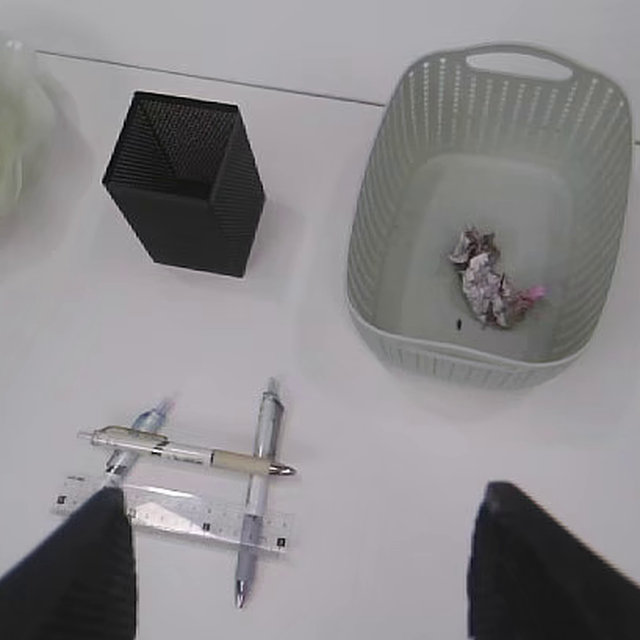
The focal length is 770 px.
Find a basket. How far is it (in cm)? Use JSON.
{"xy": [523, 157], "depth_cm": 56.9}
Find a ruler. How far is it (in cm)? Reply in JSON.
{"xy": [157, 509], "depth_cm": 50.9}
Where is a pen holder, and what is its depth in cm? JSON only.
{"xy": [182, 179], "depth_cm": 58.2}
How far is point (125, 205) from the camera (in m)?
0.50
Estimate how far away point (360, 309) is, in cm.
50.5
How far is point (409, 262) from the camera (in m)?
0.56
